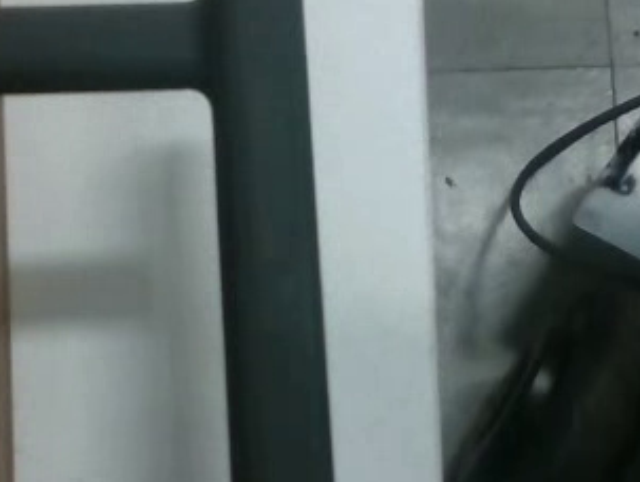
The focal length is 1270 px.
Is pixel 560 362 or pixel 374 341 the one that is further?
pixel 560 362

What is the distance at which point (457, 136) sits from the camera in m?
0.865

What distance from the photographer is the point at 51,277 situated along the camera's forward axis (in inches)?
10.40

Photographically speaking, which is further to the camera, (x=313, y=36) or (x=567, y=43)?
(x=567, y=43)

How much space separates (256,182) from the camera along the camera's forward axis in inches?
6.75

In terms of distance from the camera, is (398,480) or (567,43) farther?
(567,43)

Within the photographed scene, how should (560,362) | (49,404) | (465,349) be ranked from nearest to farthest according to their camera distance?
(49,404)
(560,362)
(465,349)

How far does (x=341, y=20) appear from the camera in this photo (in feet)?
0.915

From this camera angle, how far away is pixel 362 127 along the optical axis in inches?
10.80

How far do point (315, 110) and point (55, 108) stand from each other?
2.15 inches

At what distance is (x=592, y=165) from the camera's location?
864mm

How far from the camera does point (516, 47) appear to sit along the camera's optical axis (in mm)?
881

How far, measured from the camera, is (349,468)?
25.9 centimetres

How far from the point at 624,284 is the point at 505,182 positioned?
0.171 m

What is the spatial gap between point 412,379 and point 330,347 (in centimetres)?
1.8

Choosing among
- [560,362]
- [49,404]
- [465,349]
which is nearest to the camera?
[49,404]

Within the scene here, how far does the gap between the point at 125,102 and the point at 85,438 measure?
0.234ft

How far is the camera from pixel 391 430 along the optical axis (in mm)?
261

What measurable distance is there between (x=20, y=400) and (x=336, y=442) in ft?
0.213

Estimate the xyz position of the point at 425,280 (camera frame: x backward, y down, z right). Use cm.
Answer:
(-26.9, 0.8, 2.2)

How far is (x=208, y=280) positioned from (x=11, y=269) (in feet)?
0.133

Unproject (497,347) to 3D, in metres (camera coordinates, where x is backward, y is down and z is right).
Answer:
(-0.835, 0.070, 0.116)

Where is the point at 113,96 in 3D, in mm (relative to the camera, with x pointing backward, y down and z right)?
(-273, -31, -44)
